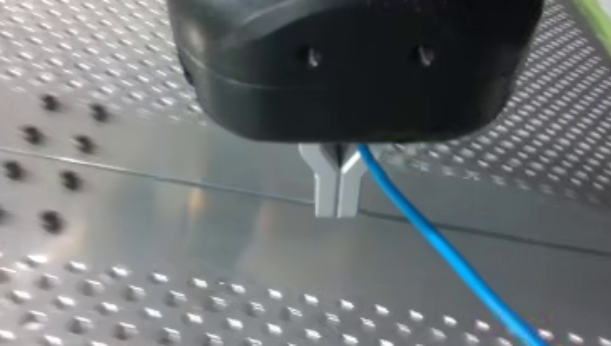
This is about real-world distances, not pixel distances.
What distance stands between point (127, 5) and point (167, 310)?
283mm

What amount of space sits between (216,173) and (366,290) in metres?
0.12

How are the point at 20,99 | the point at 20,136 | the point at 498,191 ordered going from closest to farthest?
the point at 20,136, the point at 20,99, the point at 498,191

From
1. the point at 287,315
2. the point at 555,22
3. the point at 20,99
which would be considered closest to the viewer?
the point at 287,315

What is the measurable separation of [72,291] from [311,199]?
147mm

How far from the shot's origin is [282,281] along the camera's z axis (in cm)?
27.7

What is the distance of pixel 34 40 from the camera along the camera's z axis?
36.6 centimetres

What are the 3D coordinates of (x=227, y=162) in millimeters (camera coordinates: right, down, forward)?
(-51, -7, 329)

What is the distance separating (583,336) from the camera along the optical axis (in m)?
0.30

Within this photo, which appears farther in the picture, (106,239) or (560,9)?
(560,9)

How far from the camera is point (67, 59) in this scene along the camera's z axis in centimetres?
36.0

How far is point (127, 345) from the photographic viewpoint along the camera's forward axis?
234 mm

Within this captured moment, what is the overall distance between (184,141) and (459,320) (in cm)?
20.2

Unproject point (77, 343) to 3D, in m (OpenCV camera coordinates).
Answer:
(-0.103, 0.077, 0.229)

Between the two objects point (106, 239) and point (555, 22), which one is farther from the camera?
point (555, 22)

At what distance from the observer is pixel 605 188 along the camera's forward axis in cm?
41.1

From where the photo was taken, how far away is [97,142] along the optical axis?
31.3 cm

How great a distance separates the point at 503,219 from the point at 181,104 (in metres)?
0.24

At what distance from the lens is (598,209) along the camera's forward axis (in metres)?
0.39

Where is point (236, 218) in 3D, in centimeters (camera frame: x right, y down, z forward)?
(-4.1, 2.7, 29.9)

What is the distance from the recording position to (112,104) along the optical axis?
340mm

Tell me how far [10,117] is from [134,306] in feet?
0.50

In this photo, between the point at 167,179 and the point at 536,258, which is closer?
the point at 167,179
